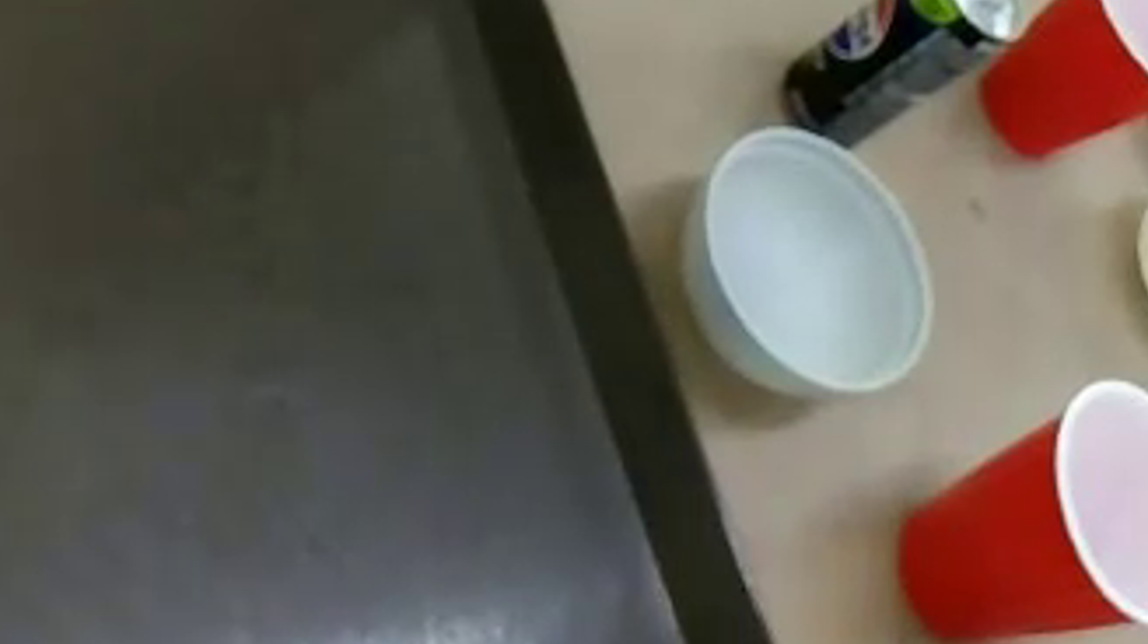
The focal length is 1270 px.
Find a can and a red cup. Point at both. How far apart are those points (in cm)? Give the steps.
Can: at (943, 15), depth ≈ 52.7 cm
Red cup: at (1111, 50), depth ≈ 64.2 cm
Offset across the image ≈ 10.5 cm
Depth offset = 64.2 − 52.7 = 11.5 cm
Total distance = √(offset across the image² + depth offset²) = √(10.5² + 11.5²) = 15.6 cm
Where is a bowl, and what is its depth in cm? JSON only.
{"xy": [803, 257], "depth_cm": 54.6}
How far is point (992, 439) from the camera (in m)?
0.586
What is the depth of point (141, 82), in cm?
39.8
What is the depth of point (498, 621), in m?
0.394
